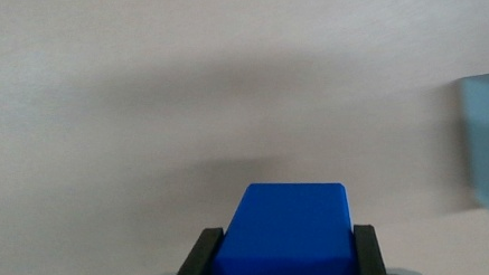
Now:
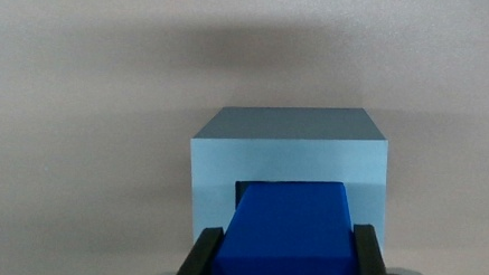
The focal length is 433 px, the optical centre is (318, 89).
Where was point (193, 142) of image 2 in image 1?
out of view
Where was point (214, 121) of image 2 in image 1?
[487, 83]
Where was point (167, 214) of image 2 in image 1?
[422, 182]
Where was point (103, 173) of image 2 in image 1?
[362, 155]
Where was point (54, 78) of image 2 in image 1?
[311, 77]
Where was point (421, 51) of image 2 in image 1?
out of view
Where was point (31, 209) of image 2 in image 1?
hidden
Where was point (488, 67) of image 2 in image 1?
out of view
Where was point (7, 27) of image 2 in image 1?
[267, 38]
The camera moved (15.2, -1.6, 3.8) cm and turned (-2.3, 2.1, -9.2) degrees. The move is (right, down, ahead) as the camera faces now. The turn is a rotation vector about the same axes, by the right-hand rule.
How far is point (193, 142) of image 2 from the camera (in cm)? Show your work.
Same point in image 1: out of view, so can't triangulate
Depth ≈ 19.8 cm
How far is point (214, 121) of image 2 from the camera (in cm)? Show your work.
Same point in image 1: (487, 83)
Lens distortion: small
With the camera's turn undone = (487, 83) rotated by (2.3, -2.1, 9.2) degrees = (469, 91)
Parallax in x = 469 - 214 = 255 px
Pixels from centre = 469 - 318 = 151 px
Depth = (focal length · move right - pixels from centre · move ahead) / parallax = (433 · 15.2 - 151 · 3.8) / 255 = (6581.6 - 573.8) / 255 = 6007.8 / 255 = 23.6 cm
